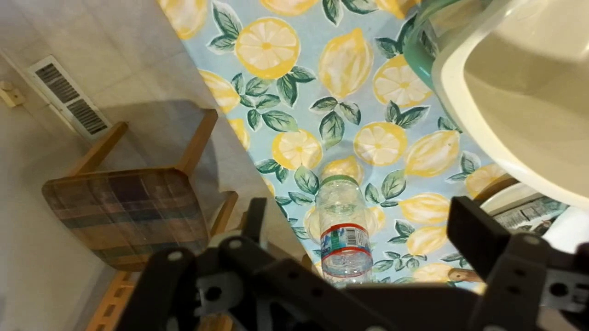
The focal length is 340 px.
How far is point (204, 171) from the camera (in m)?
1.577
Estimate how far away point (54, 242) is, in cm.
116.0
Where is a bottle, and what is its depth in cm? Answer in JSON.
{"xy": [346, 256], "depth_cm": 40.2}
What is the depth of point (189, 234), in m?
1.067
